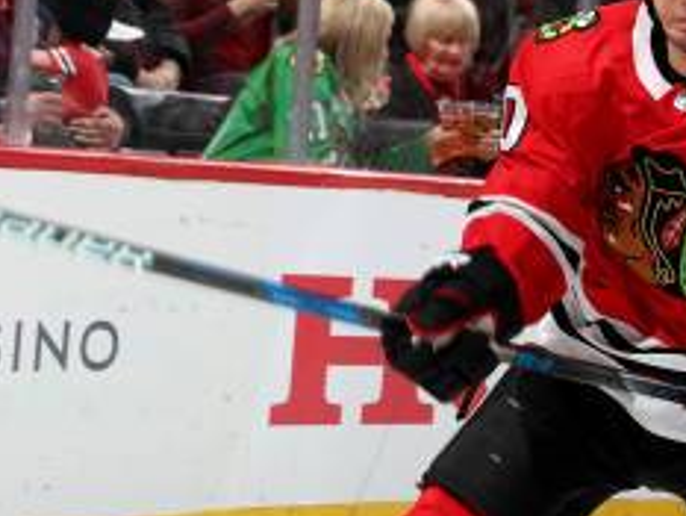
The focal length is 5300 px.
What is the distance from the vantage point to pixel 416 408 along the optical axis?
35.0 ft

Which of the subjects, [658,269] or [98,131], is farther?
[98,131]

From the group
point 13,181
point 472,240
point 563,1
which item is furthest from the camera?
point 563,1

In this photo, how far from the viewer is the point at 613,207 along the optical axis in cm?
666

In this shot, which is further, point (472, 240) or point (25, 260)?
point (25, 260)

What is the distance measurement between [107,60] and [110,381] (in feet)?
1.92

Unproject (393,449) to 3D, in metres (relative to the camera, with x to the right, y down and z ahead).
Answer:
(0.10, 0.38, 10.60)

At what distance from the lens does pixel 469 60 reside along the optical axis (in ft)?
34.8

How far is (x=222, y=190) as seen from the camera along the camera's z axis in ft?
32.5

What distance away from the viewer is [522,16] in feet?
35.3

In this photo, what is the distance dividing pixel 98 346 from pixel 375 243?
3.31 feet

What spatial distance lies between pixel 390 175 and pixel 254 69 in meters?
0.39

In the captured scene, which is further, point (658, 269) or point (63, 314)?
point (63, 314)

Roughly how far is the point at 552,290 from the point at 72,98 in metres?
2.98

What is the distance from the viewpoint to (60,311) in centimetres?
941

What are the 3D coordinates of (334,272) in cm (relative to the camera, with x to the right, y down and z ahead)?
(-2, 3, 1029)

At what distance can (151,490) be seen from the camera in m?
9.87

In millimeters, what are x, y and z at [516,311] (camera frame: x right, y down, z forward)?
(214, 65, 6524)

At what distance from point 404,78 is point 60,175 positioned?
139 centimetres

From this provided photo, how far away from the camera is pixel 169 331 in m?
9.81

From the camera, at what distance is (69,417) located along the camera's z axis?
31.3 feet

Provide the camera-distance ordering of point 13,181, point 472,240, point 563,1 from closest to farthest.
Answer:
point 472,240, point 13,181, point 563,1

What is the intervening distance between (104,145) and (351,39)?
87cm
